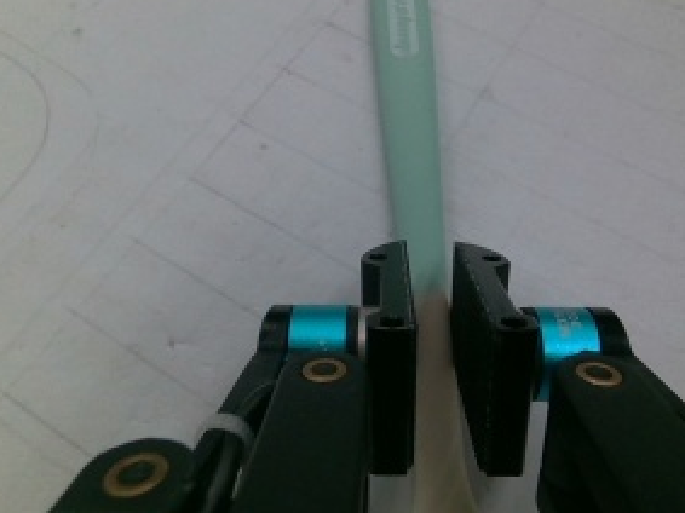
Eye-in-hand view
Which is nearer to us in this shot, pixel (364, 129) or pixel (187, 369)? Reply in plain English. Pretty sure it's pixel (187, 369).
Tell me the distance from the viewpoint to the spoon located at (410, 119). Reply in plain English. The camera is 12.9 centimetres from the spoon located at (410, 119).
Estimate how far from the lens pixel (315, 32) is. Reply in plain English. Roughly 15.2 centimetres from the viewpoint.
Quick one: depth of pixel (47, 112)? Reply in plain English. 14.1 centimetres, roughly.
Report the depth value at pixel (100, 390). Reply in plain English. Roughly 10.8 centimetres from the viewpoint.
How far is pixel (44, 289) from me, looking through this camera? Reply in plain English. I'd say 11.8 centimetres.
